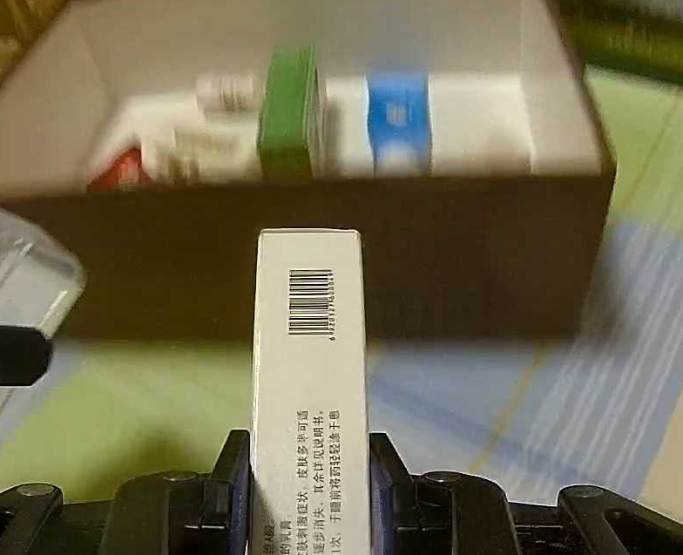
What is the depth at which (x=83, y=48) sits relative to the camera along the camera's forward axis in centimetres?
46.7

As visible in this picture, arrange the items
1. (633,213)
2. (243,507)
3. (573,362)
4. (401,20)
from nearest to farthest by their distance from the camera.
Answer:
1. (243,507)
2. (573,362)
3. (633,213)
4. (401,20)

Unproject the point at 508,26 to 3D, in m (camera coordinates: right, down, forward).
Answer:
(0.122, -0.182, 0.439)

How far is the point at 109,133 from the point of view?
0.499 m

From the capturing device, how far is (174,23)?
45.9 centimetres

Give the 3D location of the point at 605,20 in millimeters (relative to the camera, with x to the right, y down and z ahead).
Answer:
(202, -195, 439)

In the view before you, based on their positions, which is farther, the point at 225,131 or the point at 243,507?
the point at 225,131

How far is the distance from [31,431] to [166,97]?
30.3 centimetres

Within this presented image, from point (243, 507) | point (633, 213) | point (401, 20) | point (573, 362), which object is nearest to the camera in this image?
point (243, 507)

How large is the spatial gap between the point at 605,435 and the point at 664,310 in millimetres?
87

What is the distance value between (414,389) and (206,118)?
288 millimetres

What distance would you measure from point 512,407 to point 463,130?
216mm

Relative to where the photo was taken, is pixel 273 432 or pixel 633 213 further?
pixel 633 213

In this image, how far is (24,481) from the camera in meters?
0.303

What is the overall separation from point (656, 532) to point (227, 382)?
279mm

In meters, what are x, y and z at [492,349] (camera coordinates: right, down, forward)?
(0.078, 0.037, 0.327)

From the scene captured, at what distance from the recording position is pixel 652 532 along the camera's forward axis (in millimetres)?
78

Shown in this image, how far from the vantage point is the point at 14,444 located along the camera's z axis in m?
0.319

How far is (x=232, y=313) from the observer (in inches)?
12.69

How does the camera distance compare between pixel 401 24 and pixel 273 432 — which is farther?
pixel 401 24

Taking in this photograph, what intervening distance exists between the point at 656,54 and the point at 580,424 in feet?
1.017

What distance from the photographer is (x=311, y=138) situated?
1.272 feet

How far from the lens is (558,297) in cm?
29.3
